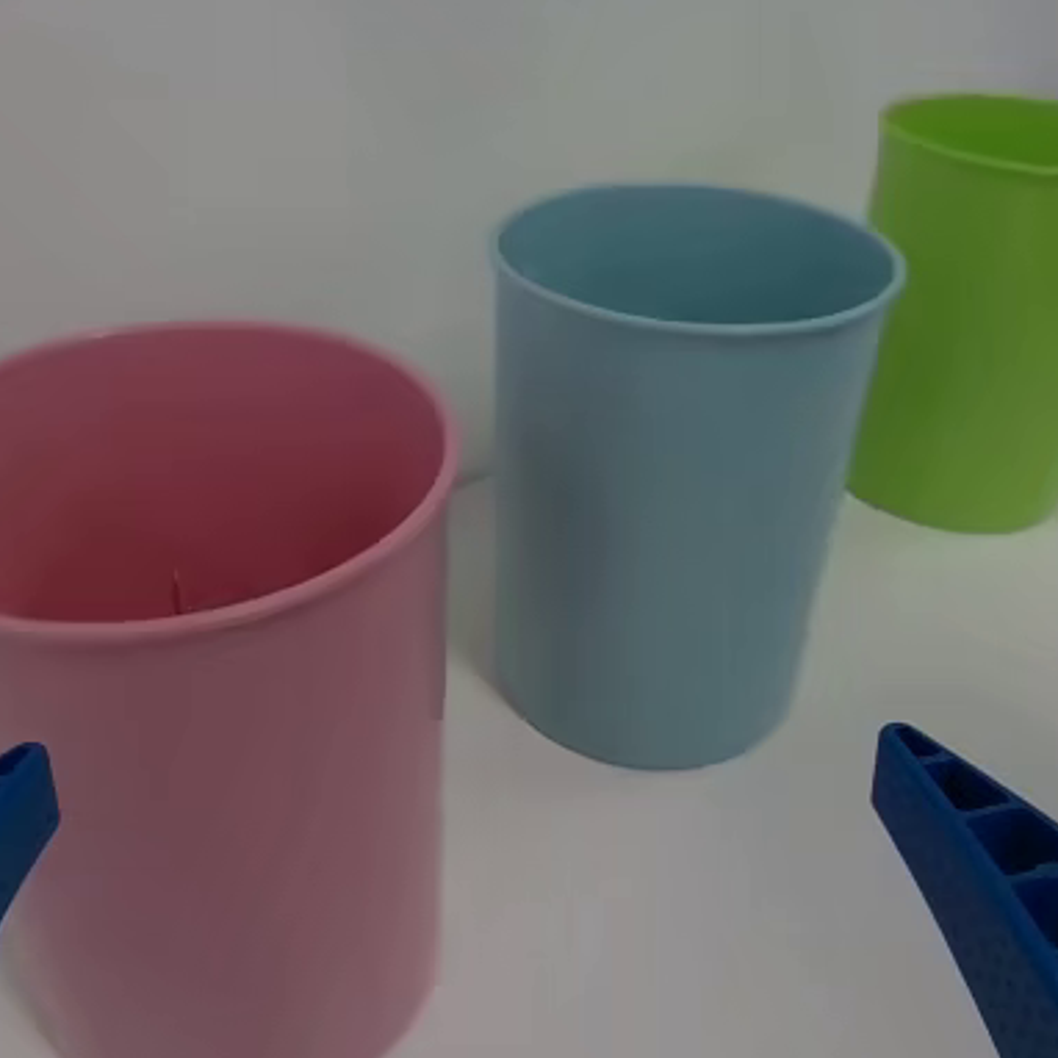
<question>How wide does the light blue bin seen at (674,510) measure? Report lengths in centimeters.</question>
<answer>14.4 cm</answer>
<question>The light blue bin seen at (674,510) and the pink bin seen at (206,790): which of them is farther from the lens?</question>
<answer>the light blue bin</answer>
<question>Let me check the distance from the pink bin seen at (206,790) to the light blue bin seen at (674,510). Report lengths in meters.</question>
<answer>0.216 m</answer>
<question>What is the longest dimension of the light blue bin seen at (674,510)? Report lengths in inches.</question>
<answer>10.6 in</answer>
